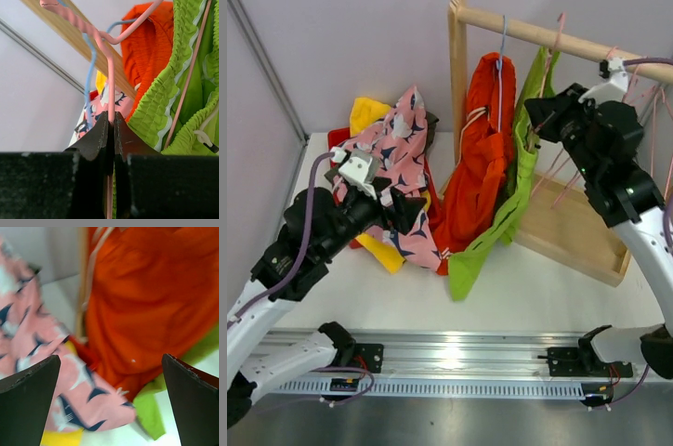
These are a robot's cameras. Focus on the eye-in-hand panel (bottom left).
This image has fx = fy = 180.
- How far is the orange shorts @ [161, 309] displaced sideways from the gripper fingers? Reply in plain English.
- Roughly 9.0 centimetres to the right for the orange shorts @ [161, 309].
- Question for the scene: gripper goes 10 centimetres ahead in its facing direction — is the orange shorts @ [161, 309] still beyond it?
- yes
